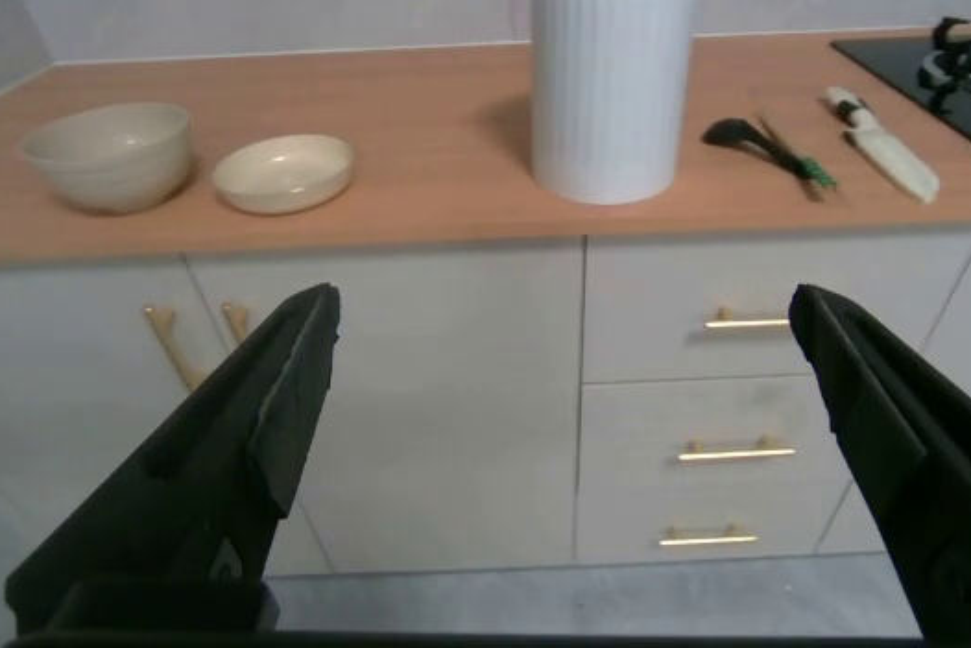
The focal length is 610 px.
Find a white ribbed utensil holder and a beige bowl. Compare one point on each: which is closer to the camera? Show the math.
White ribbed utensil holder: pixel (610, 26), depth ≈ 46.5 cm
Beige bowl: pixel (290, 170), depth ≈ 63.0 cm
Compare the depths: 46.5 < 63.0
Closer to the camera: white ribbed utensil holder
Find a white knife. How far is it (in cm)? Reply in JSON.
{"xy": [868, 137], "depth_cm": 65.0}
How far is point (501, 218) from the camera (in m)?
0.541
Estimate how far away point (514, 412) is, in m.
0.728
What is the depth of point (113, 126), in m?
0.618
